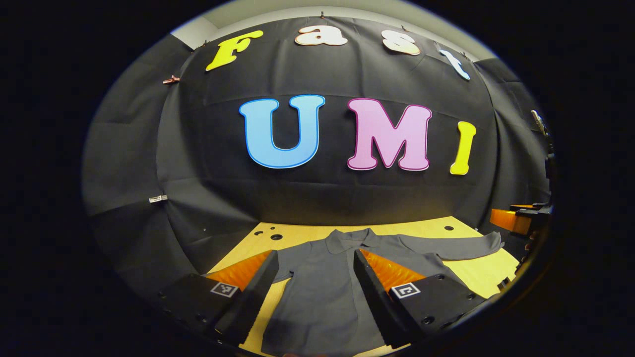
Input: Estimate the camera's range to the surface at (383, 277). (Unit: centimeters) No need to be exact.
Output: Close to 10 cm.
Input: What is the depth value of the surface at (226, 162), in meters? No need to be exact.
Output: It's about 0.62 m away.
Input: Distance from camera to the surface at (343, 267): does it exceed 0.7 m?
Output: no
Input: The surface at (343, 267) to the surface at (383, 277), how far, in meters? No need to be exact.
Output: My estimate is 0.40 m.
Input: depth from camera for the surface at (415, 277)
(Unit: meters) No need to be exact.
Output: That's 0.08 m.
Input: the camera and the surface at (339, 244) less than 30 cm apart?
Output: no
